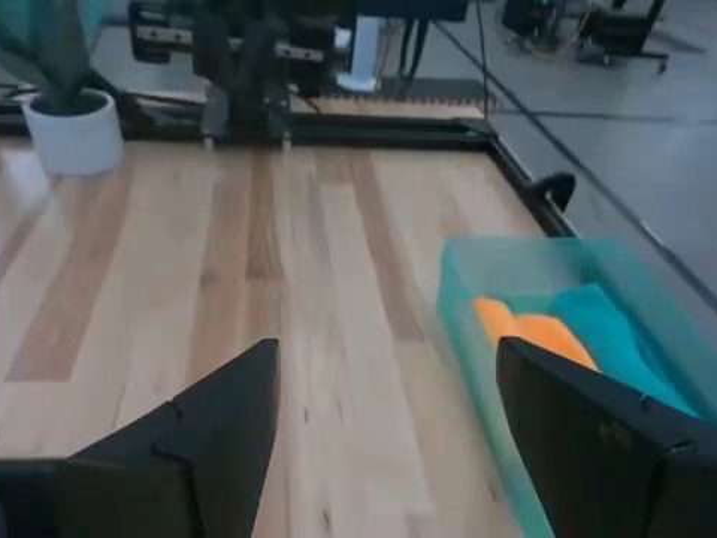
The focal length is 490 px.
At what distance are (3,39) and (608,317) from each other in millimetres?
628

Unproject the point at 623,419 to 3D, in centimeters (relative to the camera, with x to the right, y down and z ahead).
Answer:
(3.7, 2.1, 6.8)

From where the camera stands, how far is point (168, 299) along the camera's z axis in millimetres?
433

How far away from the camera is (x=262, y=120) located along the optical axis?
66.6 cm

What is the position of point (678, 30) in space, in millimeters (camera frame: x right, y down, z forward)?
(3200, -2383, 4916)

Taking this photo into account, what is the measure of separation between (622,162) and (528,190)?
2.404 m

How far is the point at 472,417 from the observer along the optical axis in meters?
0.379

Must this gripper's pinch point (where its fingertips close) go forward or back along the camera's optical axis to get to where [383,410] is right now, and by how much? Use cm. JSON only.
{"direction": "forward", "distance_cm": 26.4}

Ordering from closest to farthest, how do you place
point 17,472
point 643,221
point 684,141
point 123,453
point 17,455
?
point 17,472 → point 123,453 → point 17,455 → point 643,221 → point 684,141

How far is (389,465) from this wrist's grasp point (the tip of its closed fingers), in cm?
25.9

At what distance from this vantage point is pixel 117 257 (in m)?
0.468

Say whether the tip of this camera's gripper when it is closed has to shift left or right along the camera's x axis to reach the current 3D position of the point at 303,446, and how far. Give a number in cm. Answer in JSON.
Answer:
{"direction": "left", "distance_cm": 4.6}

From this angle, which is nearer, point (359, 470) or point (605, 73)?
point (359, 470)

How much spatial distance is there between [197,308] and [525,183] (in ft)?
1.497

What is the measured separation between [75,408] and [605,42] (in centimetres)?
462.5

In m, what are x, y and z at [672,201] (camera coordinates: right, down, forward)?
(1.525, -0.330, 2.386)

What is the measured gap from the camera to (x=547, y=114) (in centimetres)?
307.0

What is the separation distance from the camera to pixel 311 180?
62.7cm

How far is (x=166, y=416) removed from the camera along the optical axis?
0.219 ft

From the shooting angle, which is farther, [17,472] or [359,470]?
[359,470]

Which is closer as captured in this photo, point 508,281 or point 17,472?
point 17,472

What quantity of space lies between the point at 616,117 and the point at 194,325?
3.429 meters

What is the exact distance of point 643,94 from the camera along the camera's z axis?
3.508 m

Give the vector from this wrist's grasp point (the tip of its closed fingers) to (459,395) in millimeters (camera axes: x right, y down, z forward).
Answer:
(74, 83, 284)

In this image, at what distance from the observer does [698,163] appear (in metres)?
2.742

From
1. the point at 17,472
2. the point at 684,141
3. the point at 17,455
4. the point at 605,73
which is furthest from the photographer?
the point at 605,73

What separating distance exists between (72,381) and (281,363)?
0.158 metres
